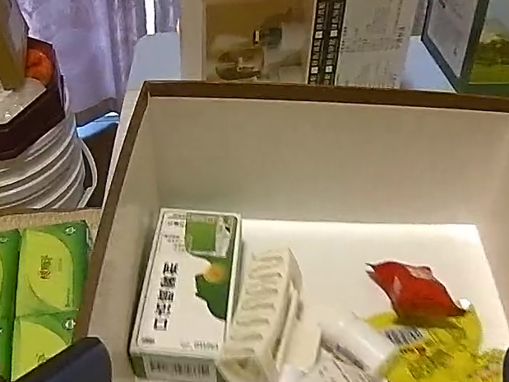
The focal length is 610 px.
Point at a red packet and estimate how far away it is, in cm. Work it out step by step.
Position in the image: (411, 286)
Edge pixels: (384, 261), (439, 324)
Size in pixels = √((439 − 384)² + (324 − 261)²) = 84 px
Physical size ≈ 5.2 cm
Distance from the camera = focal length × physical size ÷ size in pixels = 610 × 5.2 ÷ 84 = 37.8 cm
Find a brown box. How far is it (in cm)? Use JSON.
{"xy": [325, 95], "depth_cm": 35.9}
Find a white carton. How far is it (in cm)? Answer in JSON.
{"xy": [292, 11], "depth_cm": 44.1}
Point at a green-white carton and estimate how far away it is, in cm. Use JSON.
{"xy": [185, 299], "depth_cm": 33.4}
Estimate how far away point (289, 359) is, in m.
0.316
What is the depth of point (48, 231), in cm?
62.3
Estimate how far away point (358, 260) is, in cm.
40.6
